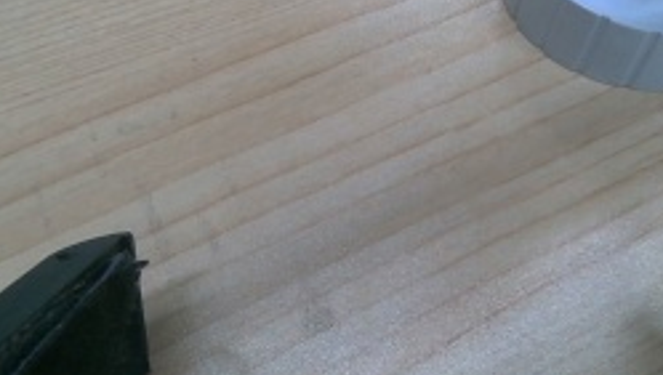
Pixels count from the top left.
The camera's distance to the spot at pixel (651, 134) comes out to 11 centimeters.
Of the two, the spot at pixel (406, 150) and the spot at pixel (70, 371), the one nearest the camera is the spot at pixel (70, 371).
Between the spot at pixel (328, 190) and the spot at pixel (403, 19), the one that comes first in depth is the spot at pixel (328, 190).
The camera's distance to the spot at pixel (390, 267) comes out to 10 centimeters.
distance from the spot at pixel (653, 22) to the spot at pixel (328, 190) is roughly 7 centimeters
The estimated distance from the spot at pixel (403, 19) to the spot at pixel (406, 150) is 3 centimeters.
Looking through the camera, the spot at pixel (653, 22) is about 11 centimeters away.
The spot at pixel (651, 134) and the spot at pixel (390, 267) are 6 centimeters apart.
